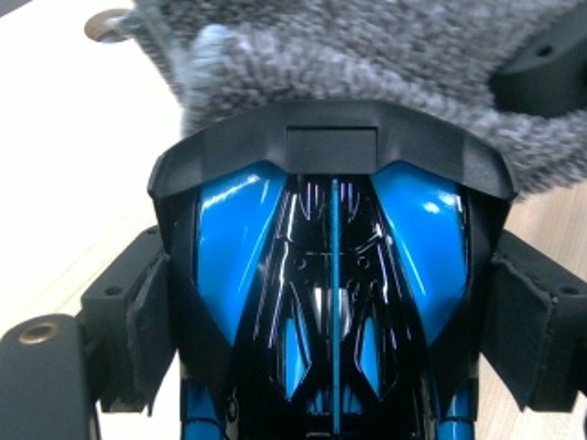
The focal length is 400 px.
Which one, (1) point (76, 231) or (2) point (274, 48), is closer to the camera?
(2) point (274, 48)

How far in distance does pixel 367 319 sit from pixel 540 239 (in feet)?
0.675

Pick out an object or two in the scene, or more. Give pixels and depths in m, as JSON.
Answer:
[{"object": "cloth", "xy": [371, 55], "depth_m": 0.089}, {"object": "car", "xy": [331, 275], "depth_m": 0.076}]

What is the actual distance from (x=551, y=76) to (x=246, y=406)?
3.69 inches

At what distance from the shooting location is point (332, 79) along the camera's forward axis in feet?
0.297

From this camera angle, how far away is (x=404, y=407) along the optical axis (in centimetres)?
7.9

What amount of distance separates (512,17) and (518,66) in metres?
0.011

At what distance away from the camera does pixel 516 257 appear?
0.242ft

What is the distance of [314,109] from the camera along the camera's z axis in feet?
0.243

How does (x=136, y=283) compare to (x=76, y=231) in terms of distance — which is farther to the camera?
(x=76, y=231)

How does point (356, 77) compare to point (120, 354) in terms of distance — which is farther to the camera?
point (356, 77)

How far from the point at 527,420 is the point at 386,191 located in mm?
169

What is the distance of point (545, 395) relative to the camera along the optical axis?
0.209 feet

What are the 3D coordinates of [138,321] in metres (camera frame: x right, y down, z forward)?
(-0.026, 0.017, 0.066)

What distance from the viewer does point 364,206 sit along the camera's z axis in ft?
0.252

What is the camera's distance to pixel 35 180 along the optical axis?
0.777ft

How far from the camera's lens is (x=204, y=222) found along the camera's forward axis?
76mm

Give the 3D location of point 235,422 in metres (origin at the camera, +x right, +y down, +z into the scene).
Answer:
(-0.012, 0.041, 0.079)
